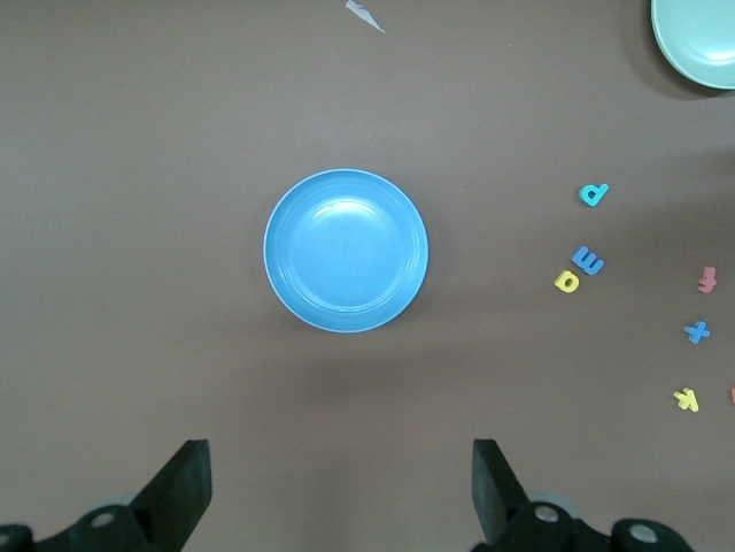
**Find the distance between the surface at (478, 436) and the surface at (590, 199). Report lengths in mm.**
Just about 340 mm.

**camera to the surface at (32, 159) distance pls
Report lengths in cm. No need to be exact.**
54 cm, roughly.

